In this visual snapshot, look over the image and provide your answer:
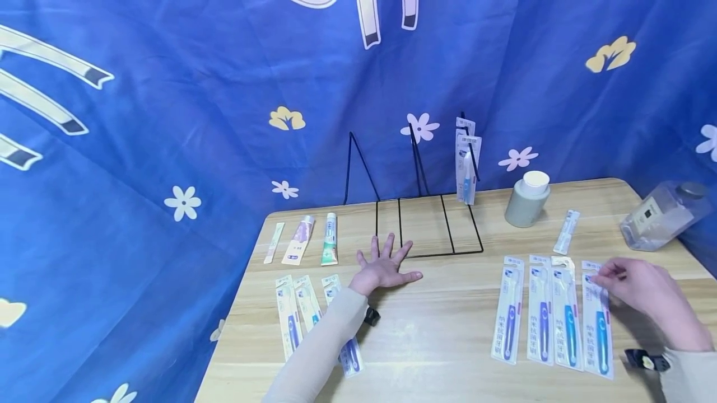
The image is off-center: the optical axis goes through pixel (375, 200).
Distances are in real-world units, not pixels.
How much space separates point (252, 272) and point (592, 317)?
0.748 meters

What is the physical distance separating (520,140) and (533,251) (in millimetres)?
284

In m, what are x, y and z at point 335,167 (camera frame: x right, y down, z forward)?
(-0.102, -0.094, 0.672)

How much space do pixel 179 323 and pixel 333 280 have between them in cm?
31.9

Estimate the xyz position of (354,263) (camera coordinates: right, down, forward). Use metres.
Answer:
(-0.052, 0.172, 0.652)

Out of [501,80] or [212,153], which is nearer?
[501,80]

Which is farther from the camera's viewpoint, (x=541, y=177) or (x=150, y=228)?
(x=541, y=177)

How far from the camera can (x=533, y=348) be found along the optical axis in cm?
47.4

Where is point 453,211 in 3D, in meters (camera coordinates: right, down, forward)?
(0.213, 0.033, 0.716)

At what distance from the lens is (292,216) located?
0.812 meters

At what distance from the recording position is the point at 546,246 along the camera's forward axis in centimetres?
60.3

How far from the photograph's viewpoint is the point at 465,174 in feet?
1.761

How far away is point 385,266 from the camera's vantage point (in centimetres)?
56.9

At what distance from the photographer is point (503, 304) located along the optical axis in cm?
53.0

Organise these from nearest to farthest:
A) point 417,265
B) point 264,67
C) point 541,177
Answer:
point 264,67 < point 541,177 < point 417,265

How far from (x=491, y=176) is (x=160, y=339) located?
83.4 centimetres

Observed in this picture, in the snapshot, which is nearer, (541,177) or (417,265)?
(541,177)

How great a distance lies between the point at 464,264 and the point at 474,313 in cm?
11.8

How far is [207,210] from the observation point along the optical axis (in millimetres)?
599

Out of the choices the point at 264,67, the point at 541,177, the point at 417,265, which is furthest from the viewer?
the point at 417,265

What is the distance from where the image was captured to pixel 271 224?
2.594 ft

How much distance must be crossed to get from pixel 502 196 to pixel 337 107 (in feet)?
1.681

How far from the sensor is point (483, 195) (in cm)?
74.7
